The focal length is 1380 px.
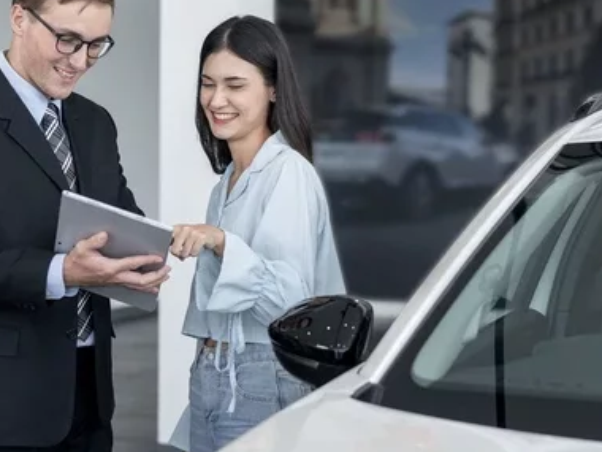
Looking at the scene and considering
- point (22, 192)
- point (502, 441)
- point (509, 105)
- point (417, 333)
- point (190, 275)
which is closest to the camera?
point (502, 441)

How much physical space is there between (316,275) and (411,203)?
841 centimetres

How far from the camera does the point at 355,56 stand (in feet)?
36.5

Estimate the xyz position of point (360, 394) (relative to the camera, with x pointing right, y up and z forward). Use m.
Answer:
(0.08, -0.23, 1.90)

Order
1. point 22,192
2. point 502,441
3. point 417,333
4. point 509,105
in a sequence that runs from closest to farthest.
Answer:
point 502,441
point 417,333
point 22,192
point 509,105

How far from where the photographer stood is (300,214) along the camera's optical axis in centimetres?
257

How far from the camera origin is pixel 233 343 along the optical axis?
8.47 ft

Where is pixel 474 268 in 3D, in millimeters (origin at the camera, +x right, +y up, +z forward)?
(261, -64, 2072)

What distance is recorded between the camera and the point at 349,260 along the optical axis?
11.2 meters

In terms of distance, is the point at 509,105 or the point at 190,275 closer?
the point at 190,275

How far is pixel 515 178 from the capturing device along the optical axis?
2155 millimetres

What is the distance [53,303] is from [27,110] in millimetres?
344

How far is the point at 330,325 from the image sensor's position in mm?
2067

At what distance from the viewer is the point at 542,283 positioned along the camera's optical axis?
2.15 m

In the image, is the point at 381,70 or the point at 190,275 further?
the point at 381,70

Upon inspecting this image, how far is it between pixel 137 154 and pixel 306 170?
28.0ft

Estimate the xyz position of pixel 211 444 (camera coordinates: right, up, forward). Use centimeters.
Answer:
(-17, -42, 261)

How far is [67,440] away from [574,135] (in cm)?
107

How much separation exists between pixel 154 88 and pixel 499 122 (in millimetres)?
2800

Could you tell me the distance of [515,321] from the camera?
2.05 metres

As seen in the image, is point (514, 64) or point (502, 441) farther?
point (514, 64)

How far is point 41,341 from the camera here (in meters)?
2.41

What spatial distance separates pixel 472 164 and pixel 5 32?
3.73 meters
